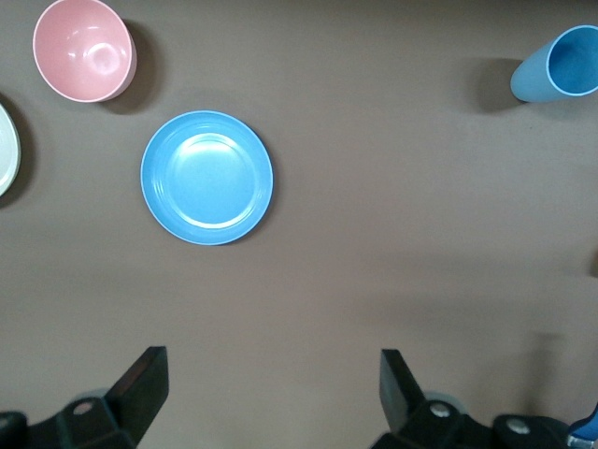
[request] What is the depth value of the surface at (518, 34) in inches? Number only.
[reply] 19.9
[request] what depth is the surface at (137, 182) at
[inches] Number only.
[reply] 22.1
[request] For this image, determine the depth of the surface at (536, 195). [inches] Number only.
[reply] 21.1
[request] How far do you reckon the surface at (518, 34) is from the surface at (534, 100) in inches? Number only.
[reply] 4.0
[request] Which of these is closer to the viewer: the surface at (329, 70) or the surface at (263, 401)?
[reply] surface at (329, 70)
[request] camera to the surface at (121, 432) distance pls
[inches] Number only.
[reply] 3.6
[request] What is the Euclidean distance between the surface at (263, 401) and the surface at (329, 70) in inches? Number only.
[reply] 21.2
